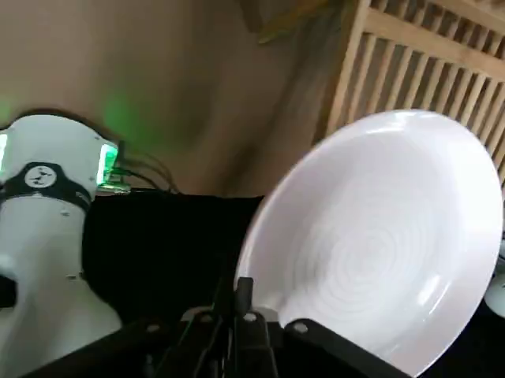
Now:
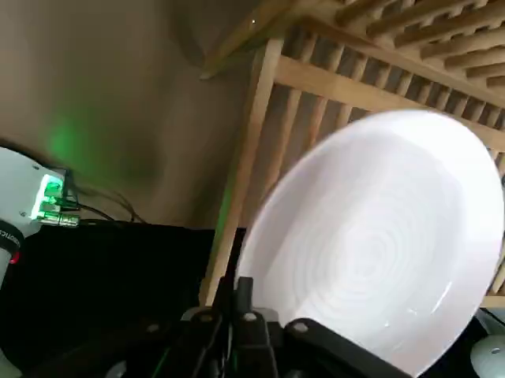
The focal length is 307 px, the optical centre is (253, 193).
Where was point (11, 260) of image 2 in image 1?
[84, 219]
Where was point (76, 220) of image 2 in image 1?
[128, 188]
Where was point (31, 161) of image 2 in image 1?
[93, 132]
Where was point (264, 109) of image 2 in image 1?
[355, 49]
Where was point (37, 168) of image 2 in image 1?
[97, 138]
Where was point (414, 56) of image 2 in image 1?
[470, 0]
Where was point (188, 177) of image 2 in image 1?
[229, 142]
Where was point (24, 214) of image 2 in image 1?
[91, 179]
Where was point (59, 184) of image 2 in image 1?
[114, 154]
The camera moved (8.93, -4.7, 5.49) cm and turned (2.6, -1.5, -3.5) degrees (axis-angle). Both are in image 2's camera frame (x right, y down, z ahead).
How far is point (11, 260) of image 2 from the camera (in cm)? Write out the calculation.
In image 1: (84, 219)
Lens distortion: small
Corrected for the turn = (84, 219) rotated by (-2.6, 1.5, 3.5) degrees = (92, 223)
Parallax in x = 92 − 11 = 81 px
Pixels from centre = 92 − 253 = -161 px
Depth = (focal length × move right − pixels from centre × move ahead) / parallax = (307 × 8.93 − (-161) × 5.49) / 81 = (2741.51 − (-883.89)) / 81 = 3625.4 / 81 = 44.8 cm
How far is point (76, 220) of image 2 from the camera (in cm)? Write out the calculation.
In image 1: (128, 188)
Lens distortion: small
Corrected for the turn = (128, 188) rotated by (-2.6, 1.5, 3.5) degrees = (137, 195)
Parallax in x = 137 − 76 = 61 px
Pixels from centre = 137 − 253 = -116 px
Depth = (focal length × move right − pixels from centre × move ahead) / parallax = (307 × 8.93 − (-116) × 5.49) / 61 = (2741.51 − (-636.84)) / 61 = 3378.35 / 61 = 55.4 cm
